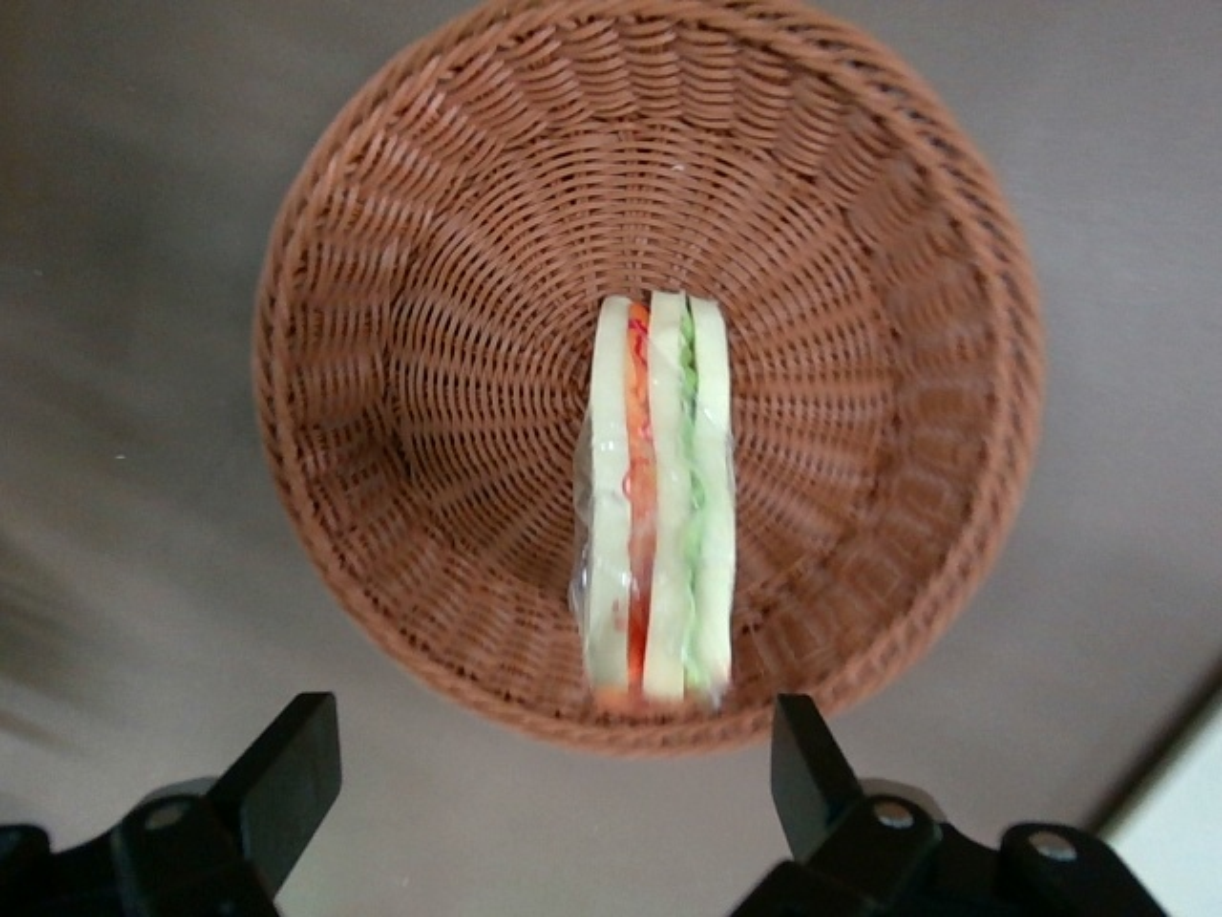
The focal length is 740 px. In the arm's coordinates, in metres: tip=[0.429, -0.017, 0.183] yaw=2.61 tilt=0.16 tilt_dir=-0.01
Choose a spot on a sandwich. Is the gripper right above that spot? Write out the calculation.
Sandwich: pixel (657, 503)
Where the gripper would land: (608, 578)
Error right in the image ≈ 0.014 m
Error up in the image ≈ 0.020 m
Image right, in the arm's axes = (cos(yaw), sin(yaw)) = (cos(2.61), sin(2.61)) = (-0.862, 0.507)
Image up, in the arm's axes = (-sin(yaw), cos(yaw)) = (-0.507, -0.862)
Move = error right × image right + error up × image up = 0.014 × (-0.862, 0.507) + 0.020 × (-0.507, -0.862) = (-0.022, -0.010) m
Goal = tip + move = (0.429, -0.017) + (-0.022, -0.010) = (0.407, -0.027) m
Length of the move = √((-0.022)² + (-0.010)²) = 0.024 m
Lined up (within 0.02 m)? 0.024 ≥ 0.02, so no
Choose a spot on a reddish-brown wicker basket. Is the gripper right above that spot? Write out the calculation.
Reddish-brown wicker basket: pixel (442, 363)
Where the gripper would land: (608, 578)
Error right in the image ≈ -0.085 m
Error up in the image ≈ 0.057 m
Image right, in the arm's axes = (cos(yaw), sin(yaw)) = (cos(2.61), sin(2.61)) = (-0.862, 0.507)
Image up, in the arm's axes = (-sin(yaw), cos(yaw)) = (-0.507, -0.862)
Move = error right × image right + error up × image up = -0.085 × (-0.862, 0.507) + 0.057 × (-0.507, -0.862) = (0.044, -0.092) m
Goal = tip + move = (0.429, -0.017) + (0.044, -0.092) = (0.473, -0.109) m
Length of the move = √(0.044² + (-0.092)²) = 0.102 m
Lined up (within 0.02 m)? 0.102 ≥ 0.02, so no
